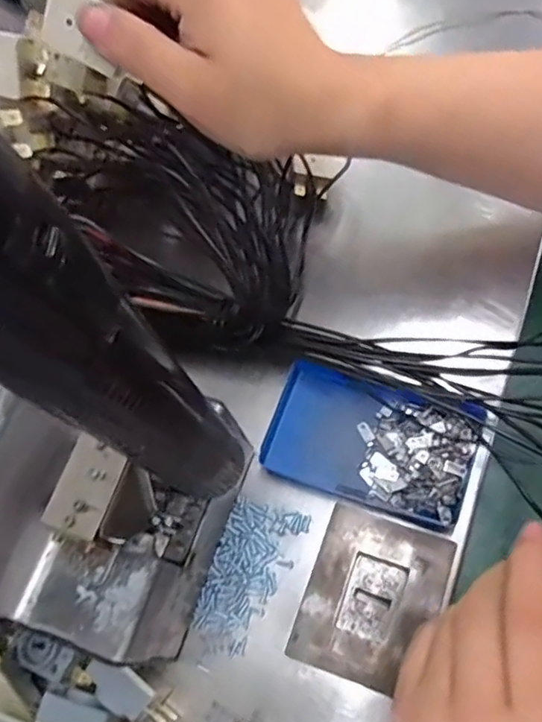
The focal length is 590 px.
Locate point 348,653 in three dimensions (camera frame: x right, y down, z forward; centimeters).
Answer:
(3.7, 14.2, 27.3)

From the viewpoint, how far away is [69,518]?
0.243 metres

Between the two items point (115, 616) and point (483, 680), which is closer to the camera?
point (483, 680)

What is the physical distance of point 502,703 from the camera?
18.9 cm

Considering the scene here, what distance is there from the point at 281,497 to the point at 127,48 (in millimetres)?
239

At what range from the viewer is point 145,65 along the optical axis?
0.935ft

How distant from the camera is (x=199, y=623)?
0.311 m

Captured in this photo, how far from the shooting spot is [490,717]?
7.42 inches

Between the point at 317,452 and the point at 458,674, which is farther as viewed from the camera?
the point at 317,452

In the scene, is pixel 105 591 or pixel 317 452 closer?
pixel 105 591

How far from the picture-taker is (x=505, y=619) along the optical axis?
202 mm

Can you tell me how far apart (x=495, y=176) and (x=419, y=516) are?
184 millimetres

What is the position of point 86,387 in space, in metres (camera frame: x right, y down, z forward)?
(-0.047, 0.008, 0.155)

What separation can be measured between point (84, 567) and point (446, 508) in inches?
7.17

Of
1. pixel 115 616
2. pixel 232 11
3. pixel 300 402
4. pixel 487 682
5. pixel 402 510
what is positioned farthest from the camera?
pixel 300 402

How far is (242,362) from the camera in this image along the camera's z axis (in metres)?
0.378

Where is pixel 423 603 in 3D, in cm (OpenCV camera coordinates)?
(7.3, 11.6, 27.1)

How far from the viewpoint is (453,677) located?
205 mm

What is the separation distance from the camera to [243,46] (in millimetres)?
281

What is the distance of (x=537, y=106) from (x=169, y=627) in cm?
31.7

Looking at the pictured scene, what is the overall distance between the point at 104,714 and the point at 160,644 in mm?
50

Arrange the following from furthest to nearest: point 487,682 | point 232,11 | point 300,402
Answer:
1. point 300,402
2. point 232,11
3. point 487,682

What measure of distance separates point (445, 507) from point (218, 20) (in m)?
0.255
